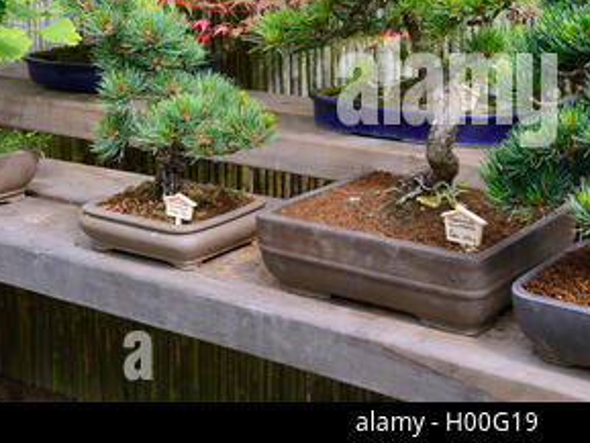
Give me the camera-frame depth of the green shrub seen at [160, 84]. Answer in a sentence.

Looking through the camera, the green shrub seen at [160, 84] is about 7.1 feet away.

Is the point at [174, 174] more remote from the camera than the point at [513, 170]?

yes

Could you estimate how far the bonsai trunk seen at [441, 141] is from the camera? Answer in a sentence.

The bonsai trunk seen at [441, 141] appears at a camera distance of 6.6 feet.

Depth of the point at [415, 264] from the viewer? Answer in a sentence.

Relative to the camera, the point at [415, 264] sits at a depth of 6.1 feet.

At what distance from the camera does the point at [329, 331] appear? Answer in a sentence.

The distance from the camera to the point at [329, 331] comes out to 6.2 feet.

